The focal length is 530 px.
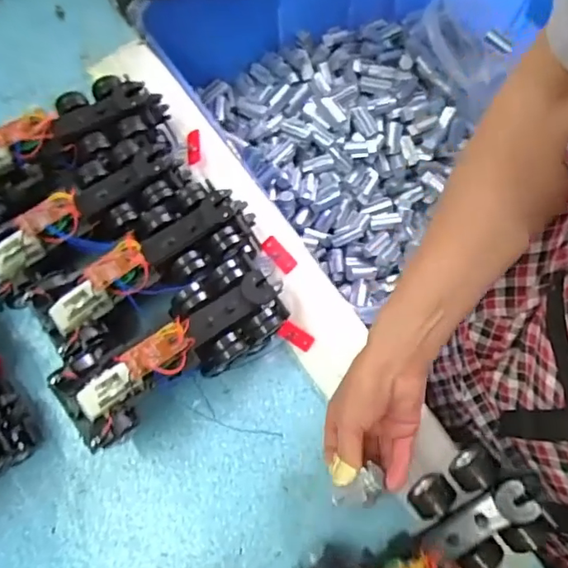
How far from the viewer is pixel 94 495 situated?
463 mm

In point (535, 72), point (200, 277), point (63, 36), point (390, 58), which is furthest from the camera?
point (390, 58)

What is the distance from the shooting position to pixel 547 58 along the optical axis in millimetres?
307

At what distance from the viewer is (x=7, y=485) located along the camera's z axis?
1.524ft

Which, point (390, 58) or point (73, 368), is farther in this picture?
point (390, 58)

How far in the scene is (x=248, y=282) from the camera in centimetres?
44.9

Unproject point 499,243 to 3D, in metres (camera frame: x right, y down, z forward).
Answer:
(0.152, -0.029, 0.375)

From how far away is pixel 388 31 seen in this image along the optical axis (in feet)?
3.006

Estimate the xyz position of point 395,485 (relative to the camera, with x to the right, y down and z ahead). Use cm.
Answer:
(8.5, 15.4, 40.6)

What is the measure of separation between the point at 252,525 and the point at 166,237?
0.849ft

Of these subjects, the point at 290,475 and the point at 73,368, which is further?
the point at 290,475

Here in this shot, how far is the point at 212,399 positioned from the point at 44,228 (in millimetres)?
207

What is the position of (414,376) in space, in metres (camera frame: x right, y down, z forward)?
(0.098, 0.070, 0.403)

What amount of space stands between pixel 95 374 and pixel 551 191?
35.8 centimetres

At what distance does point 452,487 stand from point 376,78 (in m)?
0.694

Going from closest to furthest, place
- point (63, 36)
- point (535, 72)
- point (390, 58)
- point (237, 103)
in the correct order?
point (535, 72)
point (63, 36)
point (237, 103)
point (390, 58)

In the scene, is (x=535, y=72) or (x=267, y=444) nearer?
(x=535, y=72)

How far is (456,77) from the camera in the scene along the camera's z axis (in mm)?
833

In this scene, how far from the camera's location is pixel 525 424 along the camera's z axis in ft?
1.402

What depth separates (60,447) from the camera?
0.471 m

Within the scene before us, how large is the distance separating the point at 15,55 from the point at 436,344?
1.767ft

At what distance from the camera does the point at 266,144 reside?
2.638 ft
